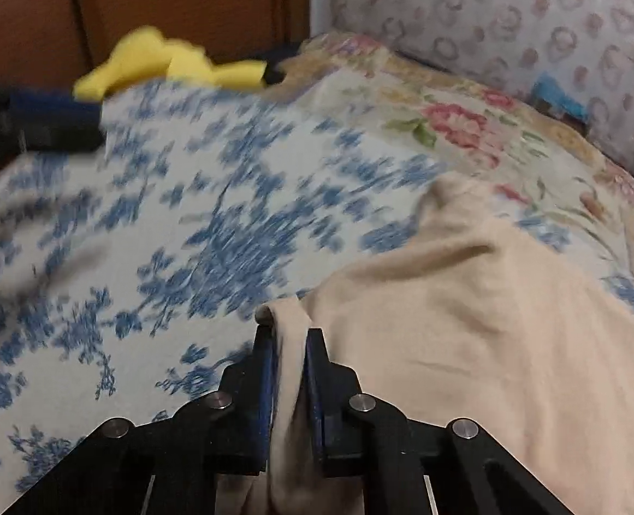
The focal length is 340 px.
1. I need to know if the beige cloth garment at (x=487, y=335) is closer than 30 cm to the camera. Return JSON.
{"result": true}
2. What depth does the camera see pixel (x=336, y=54) at in centimetres? Return JSON.
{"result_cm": 104.8}
3. From the camera, how far is pixel (x=549, y=403) in centimetres? Return JSON.
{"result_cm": 12.0}
4. How far is pixel (x=449, y=212) from where the picture was taken in centimetres? Return JSON.
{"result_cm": 18.7}
5. pixel (x=200, y=235) further than 29 cm from cam
Return JSON.
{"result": false}
6. does pixel (x=440, y=278) sit closer to the lens than pixel (x=154, y=160) does
Return JSON.
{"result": true}
7. What distance separates pixel (x=229, y=263) from the camera in centimetres? Return JSON.
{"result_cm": 17.3}
